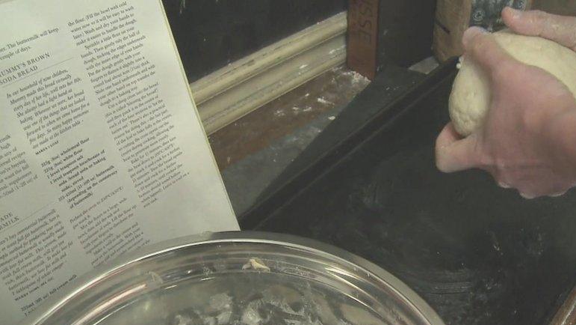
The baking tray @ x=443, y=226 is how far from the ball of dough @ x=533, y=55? 7.7 inches.
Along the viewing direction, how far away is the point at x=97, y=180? 24.1 inches.
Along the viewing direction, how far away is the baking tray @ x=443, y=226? 31.5 inches.
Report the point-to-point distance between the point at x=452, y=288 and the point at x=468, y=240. 2.7 inches.
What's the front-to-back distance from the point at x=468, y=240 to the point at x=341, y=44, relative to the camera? 12.0 inches.
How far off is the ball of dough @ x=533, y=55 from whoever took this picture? 29.2 inches.
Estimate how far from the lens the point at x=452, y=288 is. 29.0 inches.
